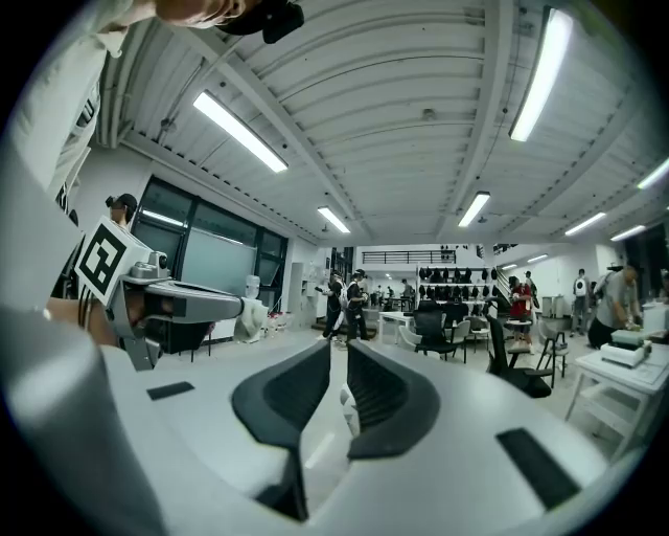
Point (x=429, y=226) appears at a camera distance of 361 centimetres.
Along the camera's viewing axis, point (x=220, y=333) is 236 centimetres out.
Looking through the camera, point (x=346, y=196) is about 267 centimetres away.
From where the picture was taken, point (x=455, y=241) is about 372 centimetres away.
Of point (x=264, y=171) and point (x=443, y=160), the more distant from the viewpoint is point (x=264, y=171).
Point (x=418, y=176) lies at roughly 198 centimetres from the camera.
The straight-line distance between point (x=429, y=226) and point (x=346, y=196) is 236 centimetres.
